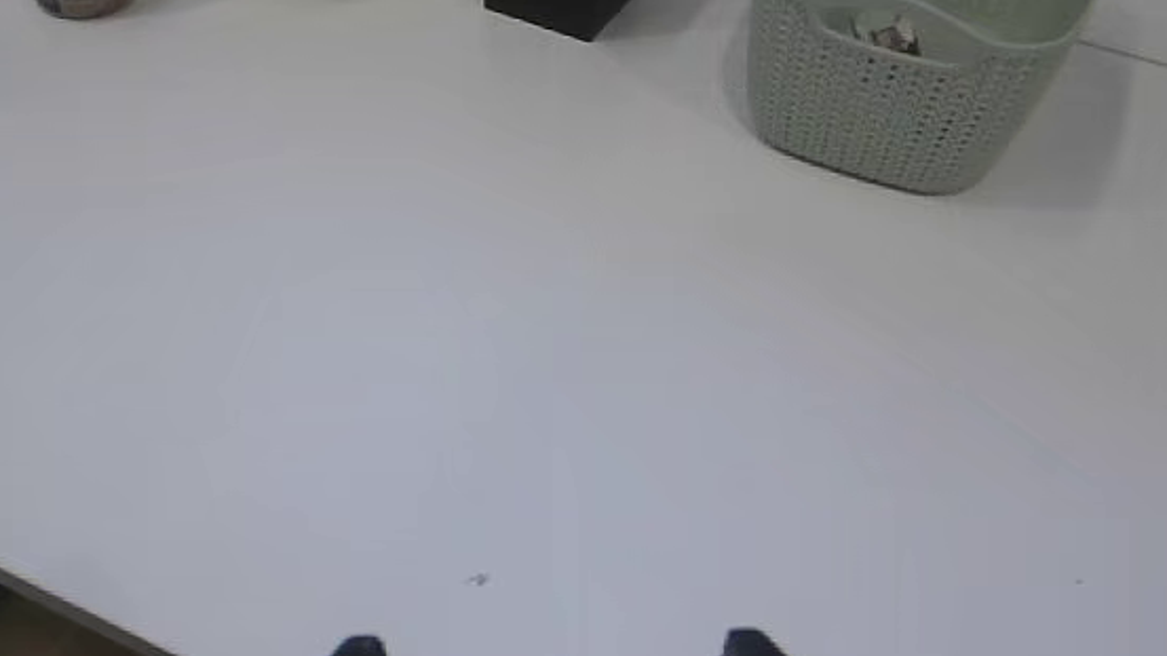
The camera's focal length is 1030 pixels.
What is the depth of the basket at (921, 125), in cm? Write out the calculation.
Physical span ≈ 13.7 cm
Edges: (750, 86), (1047, 86)
Span in the image = 1047 − 750 = 297 px
Depth = focal length × physical span ÷ span in the image = 1030 × 13.7 ÷ 297 = 47.5 cm
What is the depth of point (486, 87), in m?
0.568
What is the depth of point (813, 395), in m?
0.439
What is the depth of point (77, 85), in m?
0.550
